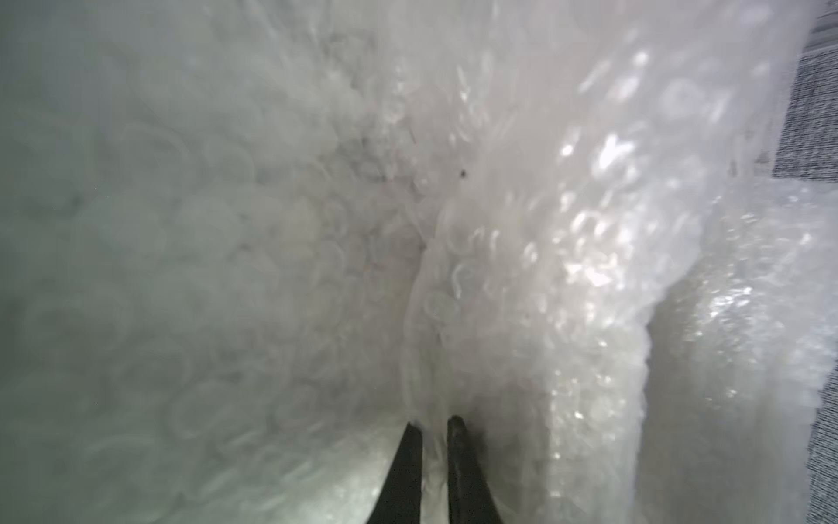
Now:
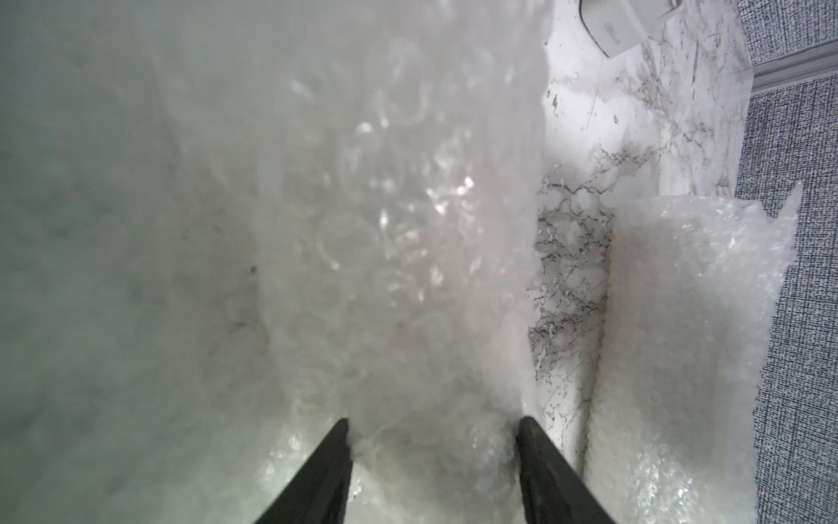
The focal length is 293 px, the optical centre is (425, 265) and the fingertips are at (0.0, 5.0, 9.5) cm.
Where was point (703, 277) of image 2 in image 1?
[764, 280]
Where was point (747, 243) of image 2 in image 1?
[822, 239]
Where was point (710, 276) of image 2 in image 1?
[773, 279]
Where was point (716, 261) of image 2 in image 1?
[783, 262]
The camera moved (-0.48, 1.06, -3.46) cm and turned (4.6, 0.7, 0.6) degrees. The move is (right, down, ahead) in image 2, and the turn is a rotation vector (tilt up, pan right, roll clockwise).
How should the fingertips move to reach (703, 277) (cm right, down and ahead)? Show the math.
Match in image 1: (764, 280)
Lens distortion: small
Corrected for the turn = (764, 280) rotated by (-4.6, -0.7, -0.6) degrees = (758, 300)
Parallax in x = 758 - 703 = 55 px
Pixels from centre = 758 - 425 = 333 px
Depth = (focal length · move right - pixels from centre · move ahead) / parallax = (293 · (-0.48) - 333 · (-3.46)) / 55 = (-140.64 - (-1152.18)) / 55 = 1011.54 / 55 = 18.4 cm
Right of the camera ≈ 17.6 cm
Down from the camera ≈ 0.6 cm
Offset = (right, down, depth) - fingertips = (17.6, 0.6, 18.4) - (0.0, 5.0, 9.5) = (17.6, -4.4, 8.9) cm
Between the fingers? no
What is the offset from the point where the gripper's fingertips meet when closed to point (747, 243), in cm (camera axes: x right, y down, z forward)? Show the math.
Match in image 1: (822, 239)
Lens distortion: small
Corrected for the turn = (822, 239) rotated by (-4.6, -0.7, -0.6) degrees = (810, 259)
Parallax in x = 810 - 747 = 63 px
Pixels from centre = 810 - 425 = 385 px
Depth = (focal length · move right - pixels from centre · move ahead) / parallax = (293 · (-0.48) - 385 · (-3.46)) / 63 = (-140.64 - (-1332.1)) / 63 = 1191.46 / 63 = 18.9 cm
Right of the camera = (x - centre x) · depth / focal length = (747 - 425) · 18.9 / 293 = 20.8 cm
Down from the camera = (y - centre y) · depth / focal length = (243 - 265) · 18.9 / 293 = -1.4 cm
Offset = (right, down, depth) - fingertips = (20.8, -1.4, 18.9) - (0.0, 5.0, 9.5) = (20.8, -6.4, 9.4) cm
Between the fingers? no
